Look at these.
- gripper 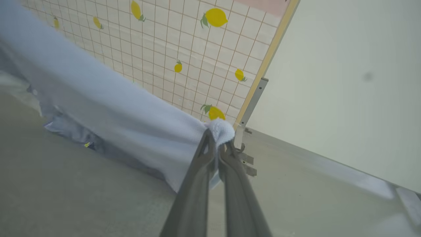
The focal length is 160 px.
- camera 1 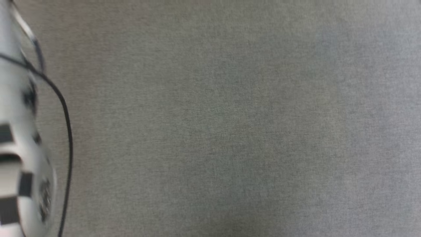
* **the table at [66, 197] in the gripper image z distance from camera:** 221 millimeters
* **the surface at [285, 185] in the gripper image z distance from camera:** 789 millimeters
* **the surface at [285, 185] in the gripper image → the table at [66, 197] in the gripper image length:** 836 millimeters
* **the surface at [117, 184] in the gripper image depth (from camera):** 261 millimeters
